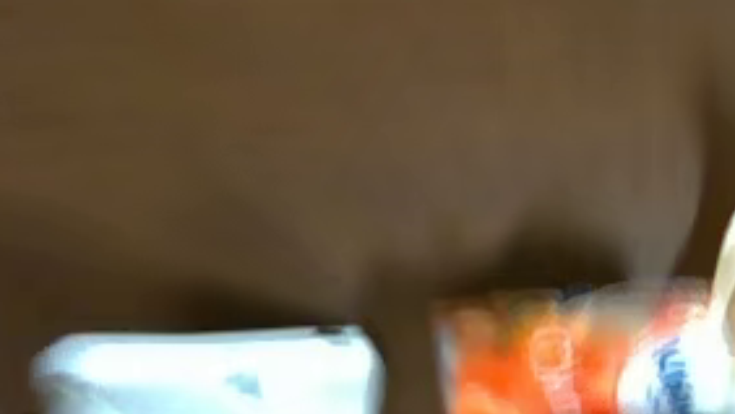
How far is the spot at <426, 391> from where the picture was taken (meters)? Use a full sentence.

The range from the camera to the spot at <426, 391> is 0.227 m.

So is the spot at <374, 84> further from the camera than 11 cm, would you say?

Yes

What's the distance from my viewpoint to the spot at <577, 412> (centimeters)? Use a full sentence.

The distance from the camera to the spot at <577, 412> is 20.1 cm.

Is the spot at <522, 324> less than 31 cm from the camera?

Yes

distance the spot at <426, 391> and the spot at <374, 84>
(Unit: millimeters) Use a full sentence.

The distance of the spot at <426, 391> from the spot at <374, 84> is about 82 mm.

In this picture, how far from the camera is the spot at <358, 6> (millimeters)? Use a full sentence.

The distance from the camera to the spot at <358, 6> is 224 mm.

